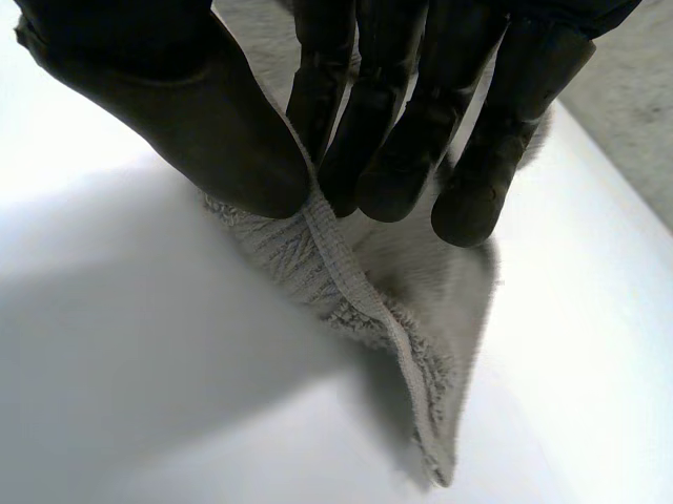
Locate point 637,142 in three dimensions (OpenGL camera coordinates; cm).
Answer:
(42.0, 14.7, -56.5)

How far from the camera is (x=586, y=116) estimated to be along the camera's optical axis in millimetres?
603

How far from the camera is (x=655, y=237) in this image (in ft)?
1.63

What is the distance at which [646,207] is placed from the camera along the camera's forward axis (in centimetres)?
55.0

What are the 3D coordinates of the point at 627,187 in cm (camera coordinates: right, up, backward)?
(39.6, 8.2, -55.1)

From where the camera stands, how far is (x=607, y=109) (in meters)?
0.58

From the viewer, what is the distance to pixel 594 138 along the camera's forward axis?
59.6cm

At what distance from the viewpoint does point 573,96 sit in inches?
23.98

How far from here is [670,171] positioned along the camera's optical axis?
0.55 metres

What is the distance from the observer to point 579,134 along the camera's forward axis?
1.855 feet

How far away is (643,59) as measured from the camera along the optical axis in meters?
0.55
